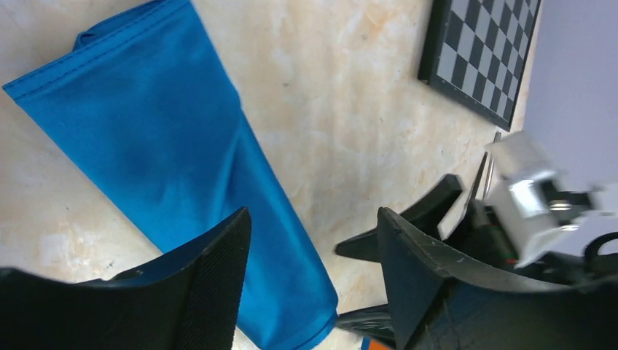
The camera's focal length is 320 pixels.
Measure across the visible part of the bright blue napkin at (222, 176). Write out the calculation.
Actual span ≈ 24.1 cm
Edges: (84, 32), (336, 295)
Span in pixels = √((336 - 84)² + (295 - 32)²) = 364 px
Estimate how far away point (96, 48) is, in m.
0.148
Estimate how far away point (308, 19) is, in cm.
24.3
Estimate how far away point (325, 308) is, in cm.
25.2
